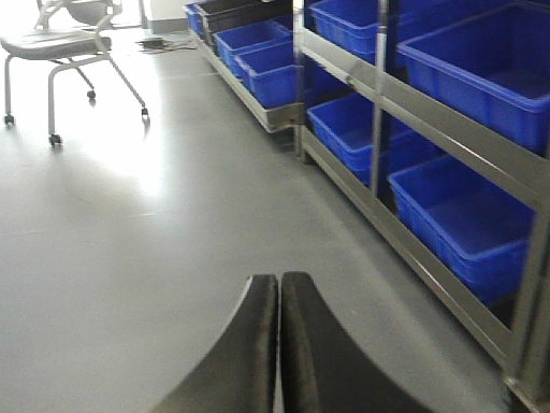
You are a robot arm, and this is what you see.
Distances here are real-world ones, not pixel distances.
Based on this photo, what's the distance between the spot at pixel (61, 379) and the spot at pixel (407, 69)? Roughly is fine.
1.1 m
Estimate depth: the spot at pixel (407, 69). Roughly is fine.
1.3 m
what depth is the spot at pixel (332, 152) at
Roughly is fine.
2.0 m
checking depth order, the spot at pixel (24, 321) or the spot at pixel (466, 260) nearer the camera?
the spot at pixel (466, 260)
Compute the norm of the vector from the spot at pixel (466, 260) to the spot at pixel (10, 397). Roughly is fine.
1.1 m
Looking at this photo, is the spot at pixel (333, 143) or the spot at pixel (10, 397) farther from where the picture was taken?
the spot at pixel (333, 143)
